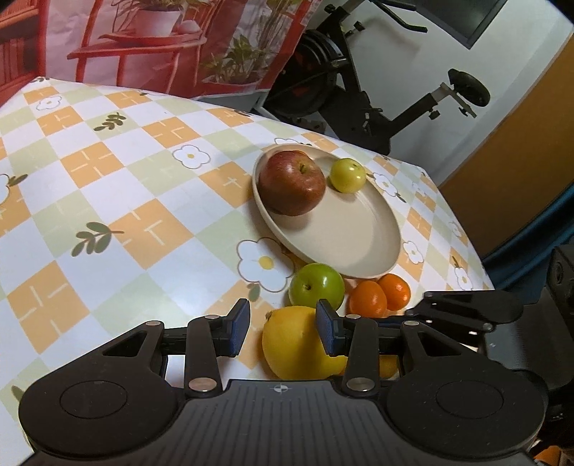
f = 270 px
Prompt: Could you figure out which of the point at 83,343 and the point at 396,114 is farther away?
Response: The point at 396,114

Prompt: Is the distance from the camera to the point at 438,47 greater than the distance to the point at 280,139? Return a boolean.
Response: True

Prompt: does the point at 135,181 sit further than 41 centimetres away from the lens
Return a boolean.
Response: False

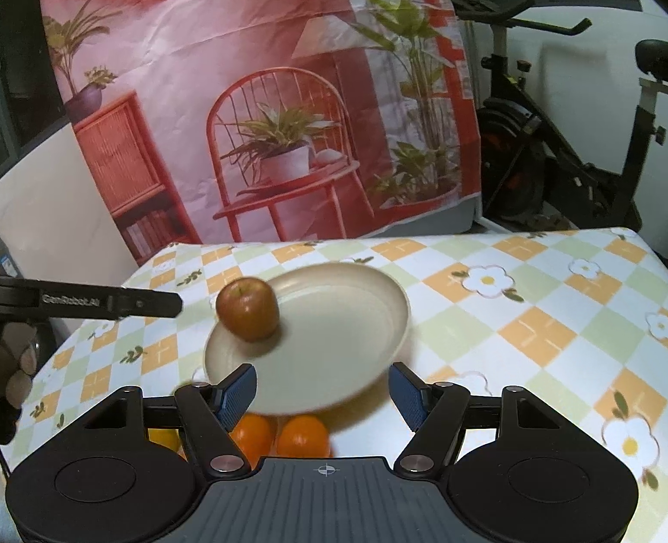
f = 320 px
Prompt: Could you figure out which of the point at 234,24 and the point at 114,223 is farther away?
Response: The point at 114,223

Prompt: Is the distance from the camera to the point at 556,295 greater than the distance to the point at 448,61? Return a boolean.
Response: False

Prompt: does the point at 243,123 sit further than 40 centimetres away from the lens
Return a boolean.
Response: True

